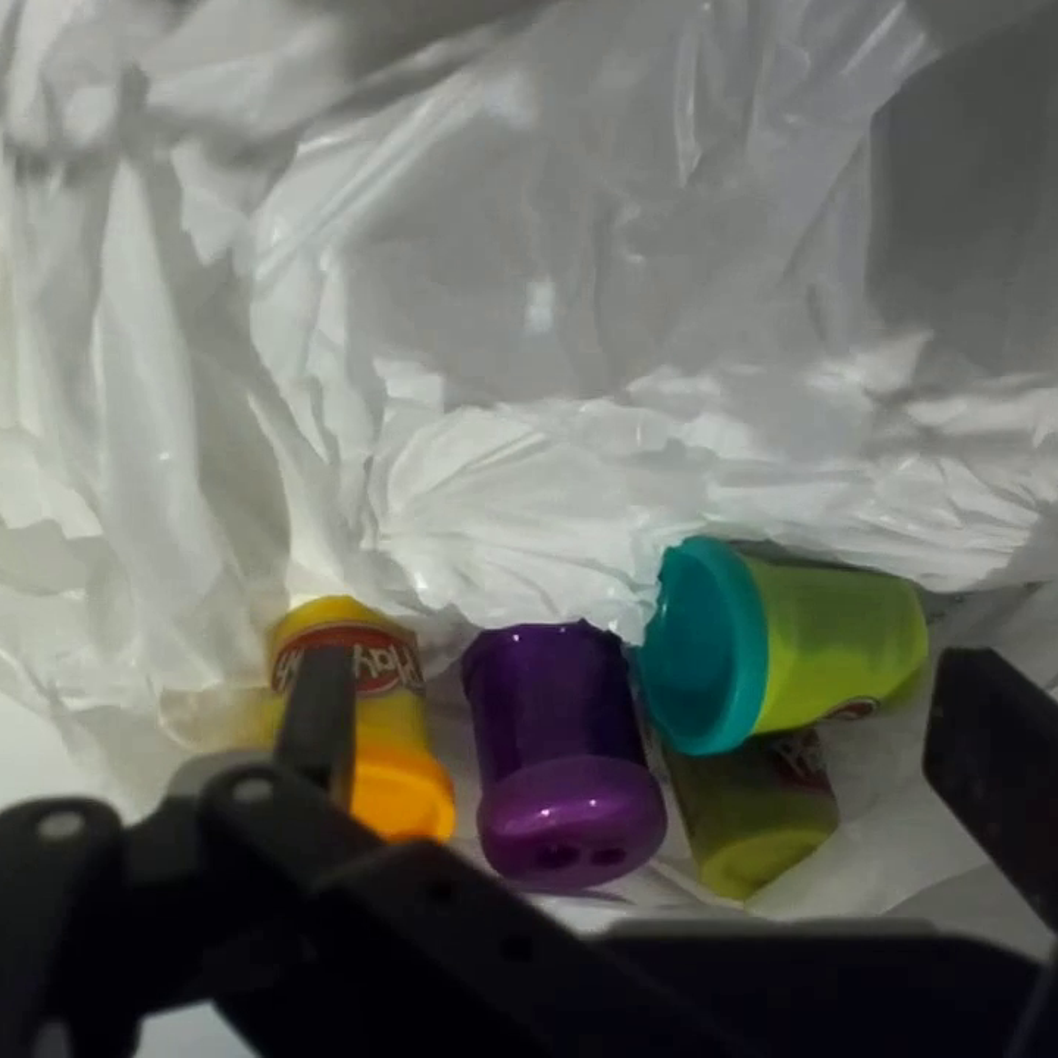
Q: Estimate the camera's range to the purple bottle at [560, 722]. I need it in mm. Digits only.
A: 256
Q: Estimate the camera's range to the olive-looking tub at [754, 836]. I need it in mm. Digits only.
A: 256
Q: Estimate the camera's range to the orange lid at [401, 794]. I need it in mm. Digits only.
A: 242
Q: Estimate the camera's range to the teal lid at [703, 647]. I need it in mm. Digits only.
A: 247
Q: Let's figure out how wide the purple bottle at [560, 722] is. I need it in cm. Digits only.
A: 4.1
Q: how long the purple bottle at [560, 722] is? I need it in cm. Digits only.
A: 6.6
